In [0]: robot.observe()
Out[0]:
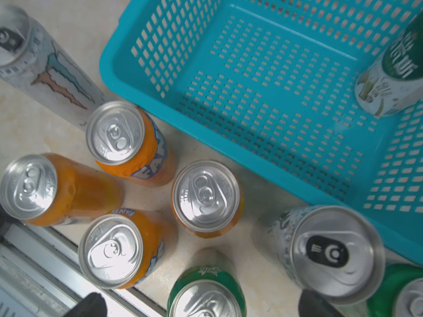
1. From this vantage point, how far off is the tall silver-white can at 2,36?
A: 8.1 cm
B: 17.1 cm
B
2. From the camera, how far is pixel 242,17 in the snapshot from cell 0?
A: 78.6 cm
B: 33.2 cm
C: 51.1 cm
B
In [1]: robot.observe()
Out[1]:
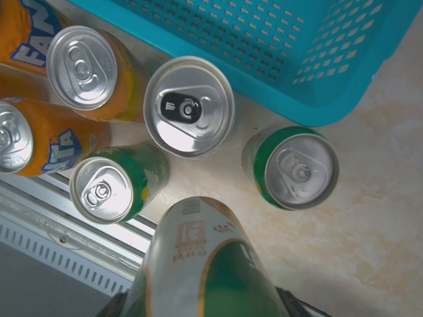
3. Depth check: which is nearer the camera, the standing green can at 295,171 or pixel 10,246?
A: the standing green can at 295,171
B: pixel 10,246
A
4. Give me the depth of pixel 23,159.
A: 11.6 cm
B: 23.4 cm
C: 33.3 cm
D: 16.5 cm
D
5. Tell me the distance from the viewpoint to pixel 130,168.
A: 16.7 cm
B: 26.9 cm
A
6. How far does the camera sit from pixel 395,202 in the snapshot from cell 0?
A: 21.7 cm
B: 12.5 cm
A
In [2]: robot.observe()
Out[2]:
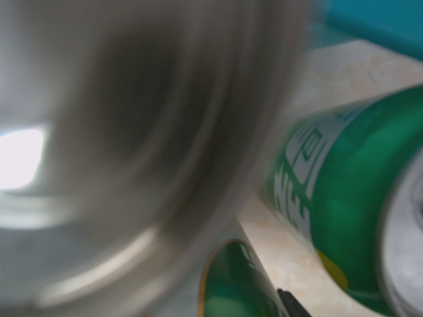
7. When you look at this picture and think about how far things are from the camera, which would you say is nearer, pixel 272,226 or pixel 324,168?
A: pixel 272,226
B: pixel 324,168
B
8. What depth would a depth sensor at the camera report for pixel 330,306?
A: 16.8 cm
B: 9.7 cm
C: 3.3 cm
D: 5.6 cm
A
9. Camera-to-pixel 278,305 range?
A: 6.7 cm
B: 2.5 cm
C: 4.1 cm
A
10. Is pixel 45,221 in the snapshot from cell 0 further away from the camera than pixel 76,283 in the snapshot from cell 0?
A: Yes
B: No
B
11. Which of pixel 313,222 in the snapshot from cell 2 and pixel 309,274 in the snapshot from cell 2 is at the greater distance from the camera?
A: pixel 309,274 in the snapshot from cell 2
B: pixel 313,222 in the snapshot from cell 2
A
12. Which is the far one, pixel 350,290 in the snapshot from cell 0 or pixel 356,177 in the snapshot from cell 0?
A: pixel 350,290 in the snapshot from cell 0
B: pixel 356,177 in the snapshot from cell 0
B
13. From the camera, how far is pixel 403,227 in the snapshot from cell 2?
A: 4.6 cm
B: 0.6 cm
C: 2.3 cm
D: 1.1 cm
A
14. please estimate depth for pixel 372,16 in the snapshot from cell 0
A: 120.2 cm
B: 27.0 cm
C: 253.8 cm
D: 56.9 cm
B
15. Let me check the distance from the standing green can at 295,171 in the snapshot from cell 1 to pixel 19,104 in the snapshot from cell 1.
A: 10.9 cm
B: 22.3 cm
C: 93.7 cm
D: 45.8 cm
B
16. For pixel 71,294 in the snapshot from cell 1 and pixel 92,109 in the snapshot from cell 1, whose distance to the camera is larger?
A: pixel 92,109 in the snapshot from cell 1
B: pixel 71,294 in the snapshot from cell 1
B
